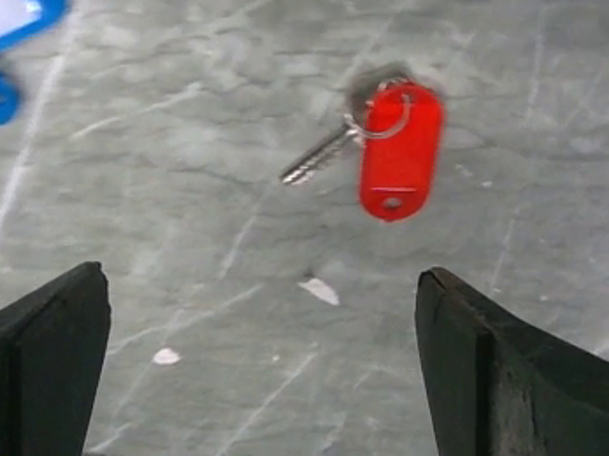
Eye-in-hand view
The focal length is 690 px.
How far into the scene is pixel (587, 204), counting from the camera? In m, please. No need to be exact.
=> Approximately 0.22 meters.
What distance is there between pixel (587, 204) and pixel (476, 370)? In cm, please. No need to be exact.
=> Approximately 14 centimeters.
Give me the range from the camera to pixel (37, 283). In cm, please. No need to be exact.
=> Approximately 25 centimeters.
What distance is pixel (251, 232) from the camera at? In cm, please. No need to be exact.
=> Approximately 23 centimeters.
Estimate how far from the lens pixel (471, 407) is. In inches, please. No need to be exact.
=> Approximately 4 inches.
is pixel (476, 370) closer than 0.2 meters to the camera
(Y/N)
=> Y.
